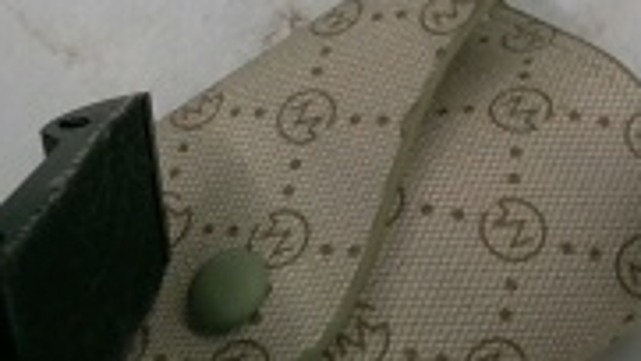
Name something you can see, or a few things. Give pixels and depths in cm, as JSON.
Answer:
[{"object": "beige monogrammed pouch", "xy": [409, 291], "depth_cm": 9.4}]

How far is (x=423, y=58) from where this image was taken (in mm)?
101

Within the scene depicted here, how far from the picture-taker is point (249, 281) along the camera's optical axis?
96mm

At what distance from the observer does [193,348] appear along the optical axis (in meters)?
0.096

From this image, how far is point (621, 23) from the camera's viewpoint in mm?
129

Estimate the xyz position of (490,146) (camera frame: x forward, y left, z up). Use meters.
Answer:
(0.099, -0.022, 0.004)

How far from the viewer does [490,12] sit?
10.8cm

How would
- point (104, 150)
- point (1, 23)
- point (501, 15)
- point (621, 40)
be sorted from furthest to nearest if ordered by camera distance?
1. point (1, 23)
2. point (621, 40)
3. point (501, 15)
4. point (104, 150)

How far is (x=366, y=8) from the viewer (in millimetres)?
109

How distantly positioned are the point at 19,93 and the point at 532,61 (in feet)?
0.309

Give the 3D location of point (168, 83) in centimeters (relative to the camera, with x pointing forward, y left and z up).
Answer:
(14.1, 2.7, 1.7)

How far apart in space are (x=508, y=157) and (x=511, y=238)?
0.036ft

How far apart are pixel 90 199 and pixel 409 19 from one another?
1.93 inches

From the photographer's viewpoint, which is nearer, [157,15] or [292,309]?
[292,309]

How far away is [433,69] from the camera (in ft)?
0.329

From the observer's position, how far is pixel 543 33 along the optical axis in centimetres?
10.5

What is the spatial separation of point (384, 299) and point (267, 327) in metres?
0.015

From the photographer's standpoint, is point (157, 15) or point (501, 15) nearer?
point (501, 15)
